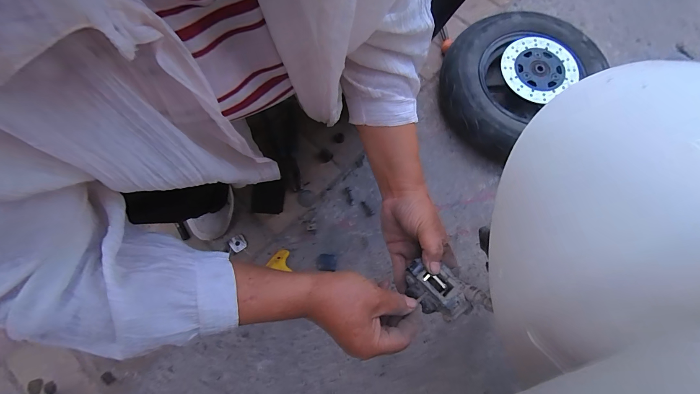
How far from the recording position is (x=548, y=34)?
2.090 ft

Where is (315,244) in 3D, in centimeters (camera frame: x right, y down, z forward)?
(-7.1, 9.6, 60.1)

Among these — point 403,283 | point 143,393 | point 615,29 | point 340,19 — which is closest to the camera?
point 340,19

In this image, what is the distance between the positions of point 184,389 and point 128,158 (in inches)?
19.74

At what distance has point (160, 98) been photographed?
0.725ft

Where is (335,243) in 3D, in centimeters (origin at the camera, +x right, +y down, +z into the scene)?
(-2.8, 9.4, 59.8)

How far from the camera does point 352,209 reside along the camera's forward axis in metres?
0.619

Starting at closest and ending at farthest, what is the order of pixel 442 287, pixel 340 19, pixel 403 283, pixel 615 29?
pixel 340 19 < pixel 442 287 < pixel 403 283 < pixel 615 29

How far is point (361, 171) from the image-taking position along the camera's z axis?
0.645 metres

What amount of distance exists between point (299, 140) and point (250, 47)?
0.403 metres

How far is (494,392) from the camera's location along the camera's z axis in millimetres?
531

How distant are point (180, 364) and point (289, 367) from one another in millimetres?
195

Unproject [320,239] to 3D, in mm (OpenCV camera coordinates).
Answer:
(-61, 88, 604)

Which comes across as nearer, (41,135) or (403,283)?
(41,135)

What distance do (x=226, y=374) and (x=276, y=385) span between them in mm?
92

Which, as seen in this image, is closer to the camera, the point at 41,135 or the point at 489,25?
the point at 41,135

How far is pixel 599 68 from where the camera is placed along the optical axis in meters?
0.622

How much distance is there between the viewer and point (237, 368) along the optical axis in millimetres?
536

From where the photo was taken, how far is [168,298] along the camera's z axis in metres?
0.237

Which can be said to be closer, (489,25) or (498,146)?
(498,146)

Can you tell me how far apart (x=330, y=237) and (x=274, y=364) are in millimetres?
252

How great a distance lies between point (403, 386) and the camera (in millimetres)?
535

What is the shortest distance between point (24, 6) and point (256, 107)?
0.166 meters
